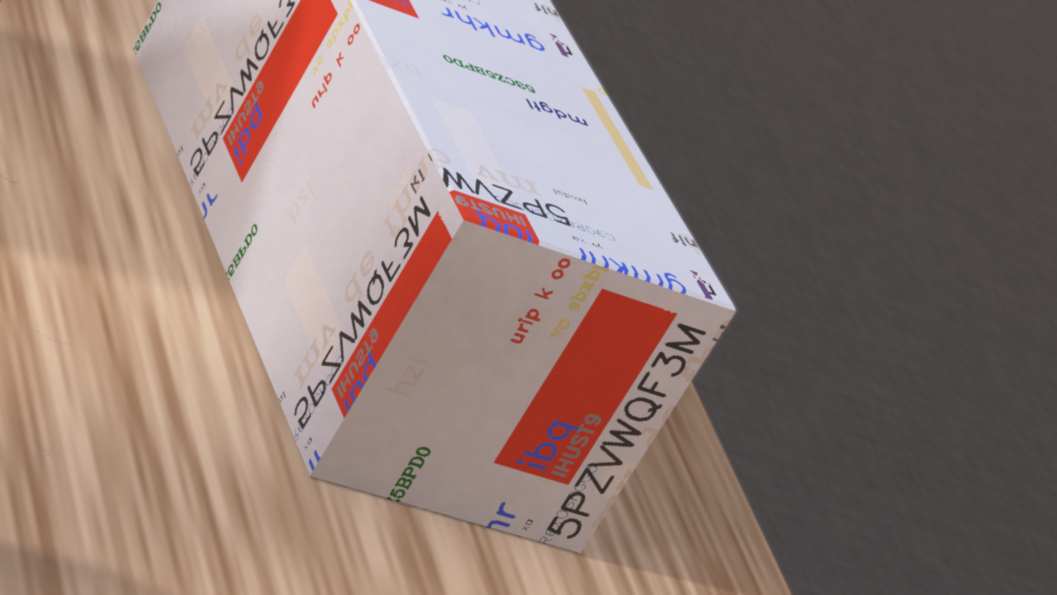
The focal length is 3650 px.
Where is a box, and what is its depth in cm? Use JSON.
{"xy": [438, 247], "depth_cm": 78.0}
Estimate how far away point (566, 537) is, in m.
0.834
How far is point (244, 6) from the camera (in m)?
0.897
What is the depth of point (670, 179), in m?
3.107
